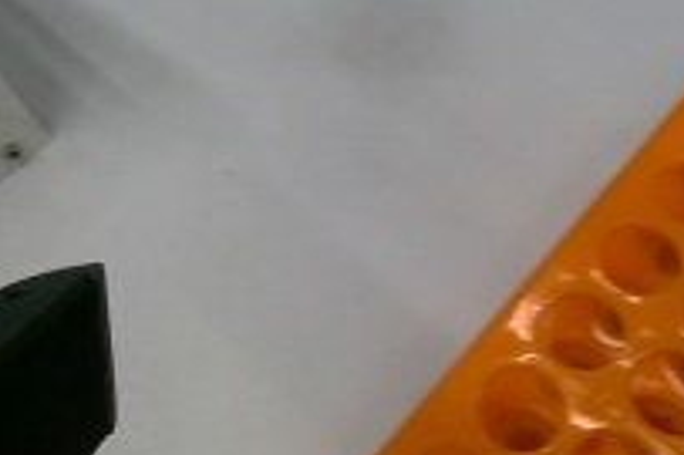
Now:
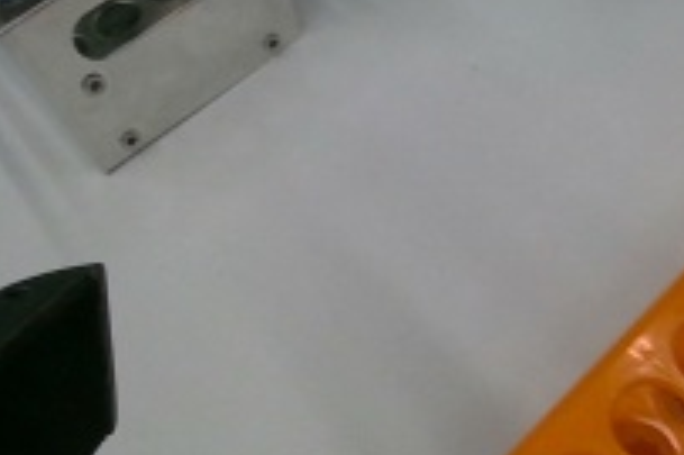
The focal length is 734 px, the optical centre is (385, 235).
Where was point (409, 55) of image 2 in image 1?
[161, 160]
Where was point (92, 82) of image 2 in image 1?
out of view
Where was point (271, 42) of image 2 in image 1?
[10, 152]
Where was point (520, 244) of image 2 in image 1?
[255, 391]
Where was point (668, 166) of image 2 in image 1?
[420, 287]
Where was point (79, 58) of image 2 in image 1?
out of view
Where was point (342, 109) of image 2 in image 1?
[83, 229]
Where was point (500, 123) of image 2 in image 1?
[248, 240]
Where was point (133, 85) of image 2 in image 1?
out of view
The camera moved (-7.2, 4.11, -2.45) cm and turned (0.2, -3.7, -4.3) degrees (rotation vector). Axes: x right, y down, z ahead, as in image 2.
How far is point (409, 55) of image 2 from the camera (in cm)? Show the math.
Same point in image 1: (161, 160)
Lens distortion: small
Corrected for the turn = (161, 160) rotated by (-0.2, 3.7, 4.3) degrees = (218, 149)
Disparity in x = 218 - 409 = -191 px
Pixels from centre = 218 - 385 = -167 px
Depth = (focal length * move right - pixels from centre * move ahead) / disparity = (734 * (-7.2) - (-167) * (-2.45)) / (-191) = (-5284.8 - 409.15) / (-191) = -5693.95 / (-191) = 29.8 cm
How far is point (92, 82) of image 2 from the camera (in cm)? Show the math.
Same point in image 1: out of view, so can't triangulate
Depth by eye: about 26.2 cm
